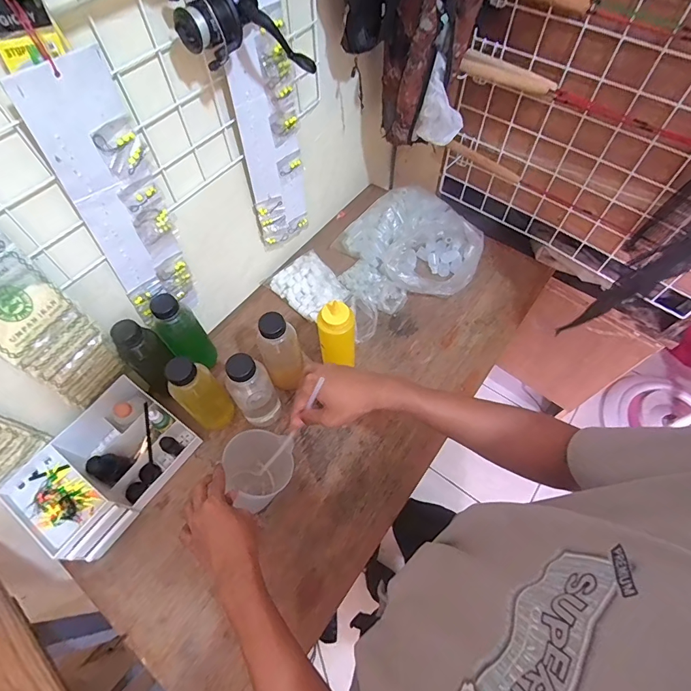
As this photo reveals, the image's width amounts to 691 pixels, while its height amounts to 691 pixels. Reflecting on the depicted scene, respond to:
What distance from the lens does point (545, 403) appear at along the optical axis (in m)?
1.37

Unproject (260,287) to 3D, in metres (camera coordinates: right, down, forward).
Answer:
(-0.181, -0.125, 0.841)

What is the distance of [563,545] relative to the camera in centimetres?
28.6

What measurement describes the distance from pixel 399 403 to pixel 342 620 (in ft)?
3.36

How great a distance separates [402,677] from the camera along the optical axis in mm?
327

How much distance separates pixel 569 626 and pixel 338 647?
109.7 cm

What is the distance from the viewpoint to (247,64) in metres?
0.51

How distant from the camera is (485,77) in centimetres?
71.0

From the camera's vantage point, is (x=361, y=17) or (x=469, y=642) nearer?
(x=469, y=642)

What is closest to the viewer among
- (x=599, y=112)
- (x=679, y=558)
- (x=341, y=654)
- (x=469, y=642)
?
(x=679, y=558)

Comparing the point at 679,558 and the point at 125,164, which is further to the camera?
the point at 125,164

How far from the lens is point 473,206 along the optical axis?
0.94 meters

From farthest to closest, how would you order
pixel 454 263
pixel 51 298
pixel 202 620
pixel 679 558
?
pixel 454 263 → pixel 202 620 → pixel 51 298 → pixel 679 558

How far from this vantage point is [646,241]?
73.2 cm

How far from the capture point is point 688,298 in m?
0.75

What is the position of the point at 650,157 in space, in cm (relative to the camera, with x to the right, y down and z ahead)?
(50.1, -30.8, 64.5)

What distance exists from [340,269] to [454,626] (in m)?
0.70

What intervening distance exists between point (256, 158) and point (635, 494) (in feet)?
2.06

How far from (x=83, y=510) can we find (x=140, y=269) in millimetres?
349

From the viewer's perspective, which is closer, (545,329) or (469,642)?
(469,642)

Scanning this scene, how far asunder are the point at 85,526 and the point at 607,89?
3.337 feet

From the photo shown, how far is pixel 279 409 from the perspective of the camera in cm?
71.2

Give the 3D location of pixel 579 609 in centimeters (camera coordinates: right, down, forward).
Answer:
(13.6, 15.3, 22.8)
